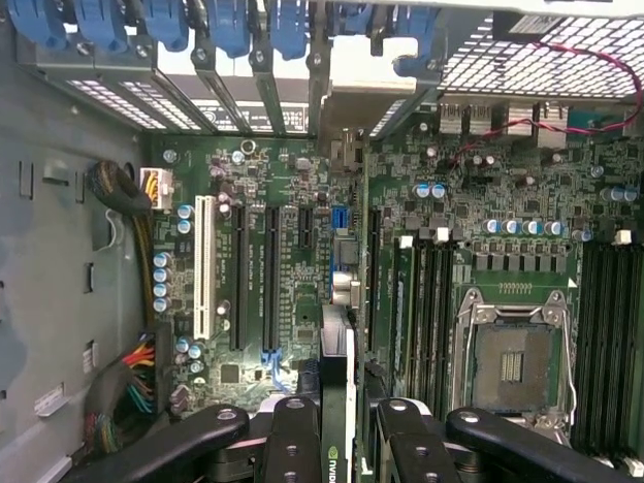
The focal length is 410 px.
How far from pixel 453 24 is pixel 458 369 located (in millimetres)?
203

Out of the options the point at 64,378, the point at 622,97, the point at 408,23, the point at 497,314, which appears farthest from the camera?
the point at 497,314

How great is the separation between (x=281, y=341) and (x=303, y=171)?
10.8 centimetres

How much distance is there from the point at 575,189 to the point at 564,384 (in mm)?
128

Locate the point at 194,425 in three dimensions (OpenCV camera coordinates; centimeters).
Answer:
(-2.9, 4.2, 9.2)

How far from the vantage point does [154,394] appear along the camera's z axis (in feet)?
0.76

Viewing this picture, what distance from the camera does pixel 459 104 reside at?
0.769 feet

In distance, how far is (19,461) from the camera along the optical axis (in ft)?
0.48

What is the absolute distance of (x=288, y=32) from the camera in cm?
13.1

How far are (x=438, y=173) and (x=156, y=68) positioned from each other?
17.5 cm

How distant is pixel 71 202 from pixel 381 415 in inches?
6.28

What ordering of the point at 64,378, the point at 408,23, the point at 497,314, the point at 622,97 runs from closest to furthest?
the point at 408,23 < the point at 64,378 < the point at 622,97 < the point at 497,314

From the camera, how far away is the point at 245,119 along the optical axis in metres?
0.21

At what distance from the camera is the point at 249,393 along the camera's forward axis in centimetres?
25.8

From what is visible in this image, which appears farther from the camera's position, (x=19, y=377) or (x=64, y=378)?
(x=64, y=378)

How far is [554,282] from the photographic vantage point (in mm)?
262

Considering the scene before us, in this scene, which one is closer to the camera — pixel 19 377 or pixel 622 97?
pixel 19 377

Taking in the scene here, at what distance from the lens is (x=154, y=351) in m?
0.23

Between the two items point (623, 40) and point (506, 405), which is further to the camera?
point (506, 405)

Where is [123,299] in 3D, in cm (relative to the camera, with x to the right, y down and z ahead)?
(-11.3, 3.3, 22.9)

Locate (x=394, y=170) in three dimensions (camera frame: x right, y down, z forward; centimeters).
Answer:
(4.6, -4.4, 25.6)

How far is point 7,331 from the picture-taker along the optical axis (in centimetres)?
14.1

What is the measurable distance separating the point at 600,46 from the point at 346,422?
161mm
